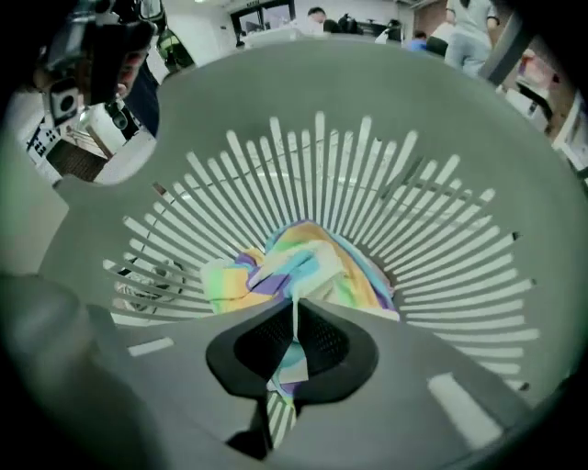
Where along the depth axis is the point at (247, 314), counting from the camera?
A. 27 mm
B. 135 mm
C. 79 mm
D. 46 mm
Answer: C.
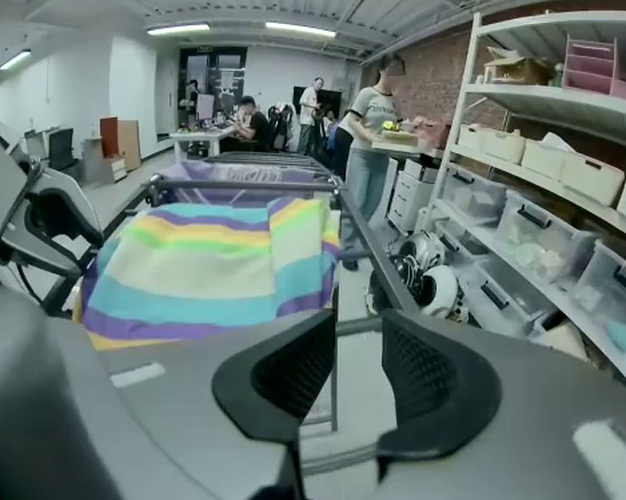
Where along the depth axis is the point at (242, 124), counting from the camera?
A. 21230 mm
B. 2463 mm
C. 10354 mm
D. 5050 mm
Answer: B.
